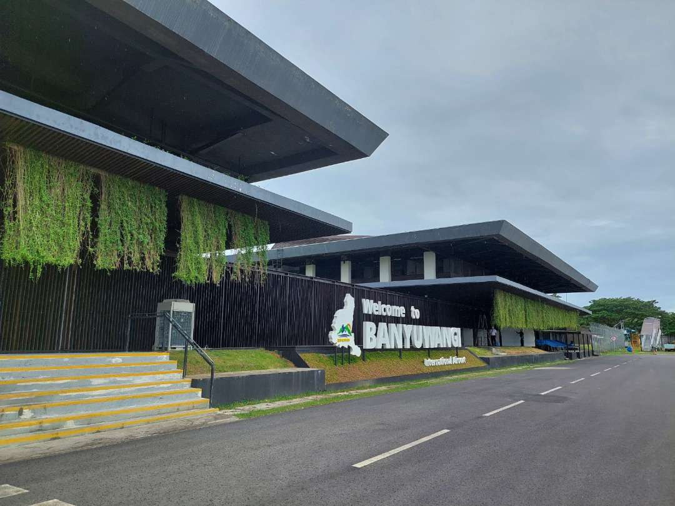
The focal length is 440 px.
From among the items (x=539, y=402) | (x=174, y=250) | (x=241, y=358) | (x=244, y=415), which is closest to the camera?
(x=244, y=415)

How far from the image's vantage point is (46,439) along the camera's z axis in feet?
24.2

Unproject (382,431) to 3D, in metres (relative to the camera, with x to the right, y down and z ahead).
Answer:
(0.86, 3.41, 8.41)

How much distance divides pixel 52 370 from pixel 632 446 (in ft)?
36.2

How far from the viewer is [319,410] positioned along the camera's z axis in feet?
36.8

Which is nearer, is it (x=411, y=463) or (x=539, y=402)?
(x=411, y=463)

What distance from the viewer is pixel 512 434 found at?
8.27 metres

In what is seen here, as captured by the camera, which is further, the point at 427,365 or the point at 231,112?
the point at 427,365

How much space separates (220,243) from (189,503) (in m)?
9.93

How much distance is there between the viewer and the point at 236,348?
52.9 ft

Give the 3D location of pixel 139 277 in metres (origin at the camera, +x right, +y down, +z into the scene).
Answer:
(-6.68, 0.83, 14.90)

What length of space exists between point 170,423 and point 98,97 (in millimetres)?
10390

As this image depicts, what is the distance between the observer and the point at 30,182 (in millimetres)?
9633

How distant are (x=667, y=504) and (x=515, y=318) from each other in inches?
1246

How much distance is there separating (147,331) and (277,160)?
27.7ft

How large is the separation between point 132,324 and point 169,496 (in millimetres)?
11391

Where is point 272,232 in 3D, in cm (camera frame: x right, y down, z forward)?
(-258, -81, 1756)

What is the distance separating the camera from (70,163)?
10422 millimetres

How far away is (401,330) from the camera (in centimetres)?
2339

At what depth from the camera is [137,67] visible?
12.2 meters

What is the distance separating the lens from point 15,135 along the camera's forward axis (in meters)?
9.03

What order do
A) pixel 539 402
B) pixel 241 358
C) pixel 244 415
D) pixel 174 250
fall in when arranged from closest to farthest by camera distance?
pixel 244 415
pixel 539 402
pixel 241 358
pixel 174 250

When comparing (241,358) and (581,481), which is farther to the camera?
(241,358)
